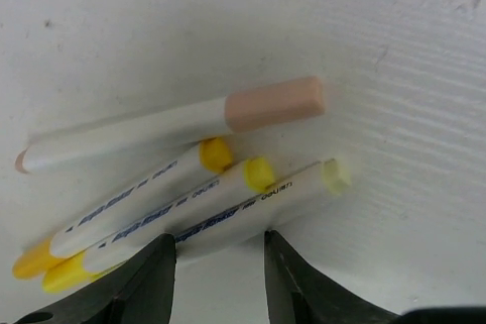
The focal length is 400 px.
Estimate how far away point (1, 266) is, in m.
0.198
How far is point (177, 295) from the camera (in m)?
0.172
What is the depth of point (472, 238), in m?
0.128
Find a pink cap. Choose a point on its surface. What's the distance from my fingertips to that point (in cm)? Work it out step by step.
Where the fingertips would meet: pixel (219, 240), depth ≈ 14.9 cm
Pink cap: pixel (274, 104), depth ≈ 12.0 cm
Forward = object depth - fingertip depth = 12.0 - 14.9 = -2.9 cm
Right of the fingertips ≈ 1.7 cm
Down from the fingertips ≈ -4.4 cm
Total distance = √(forward² + right² + down²) = √((-2.9)² + 1.7² + (-4.4)²) = 5.5 cm
